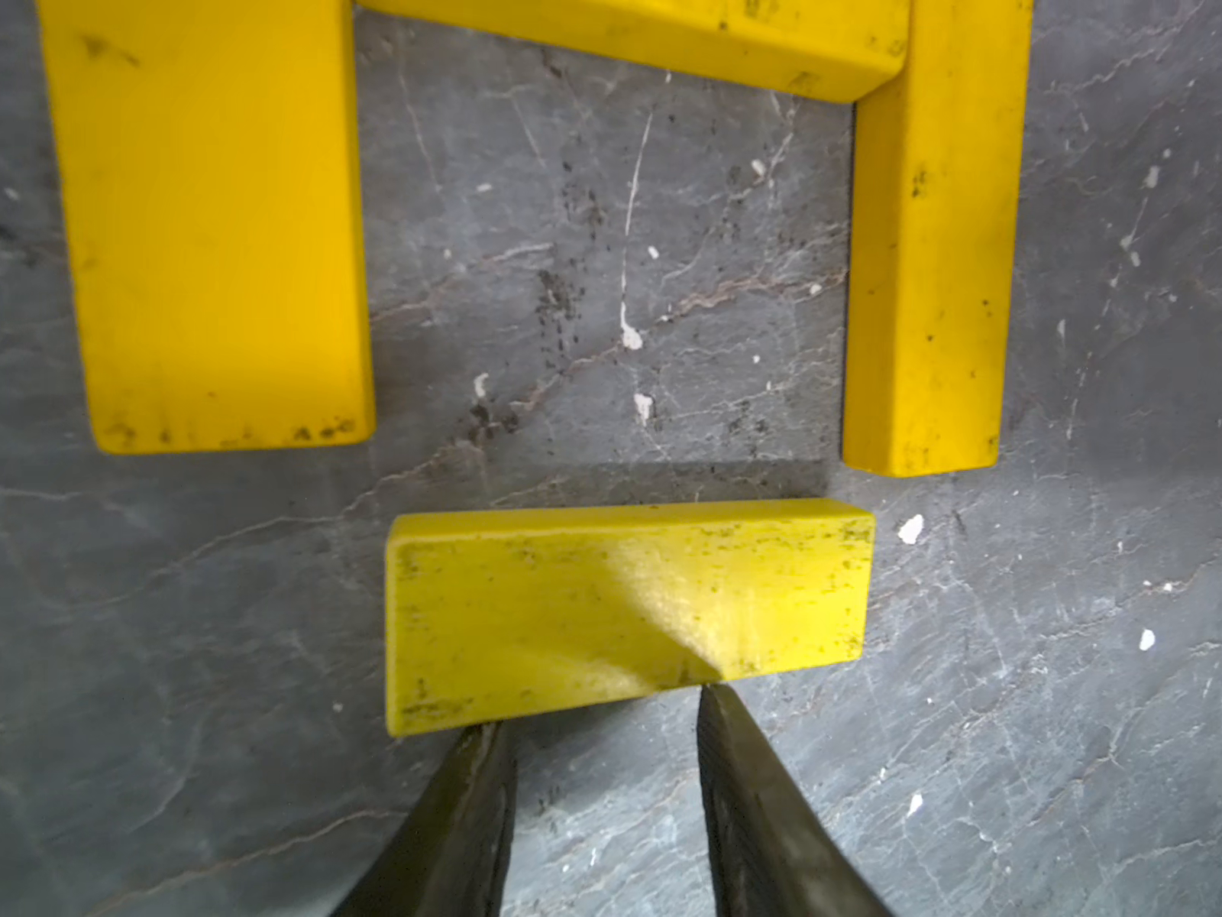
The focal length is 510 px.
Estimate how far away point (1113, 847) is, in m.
0.169
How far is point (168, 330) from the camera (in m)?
0.060
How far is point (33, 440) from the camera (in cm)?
6.9
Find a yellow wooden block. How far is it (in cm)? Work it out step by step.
Pixel: (939, 125)
Opposite edges: (852, 230), (1013, 242)
Size in the image = √((1013 − 852)² + (242 − 230)²) = 161 px
Real size ≈ 3.1 cm
Distance from the camera = focal length × real size ÷ size in the image = 510 × 3.1 ÷ 161 = 9.8 cm
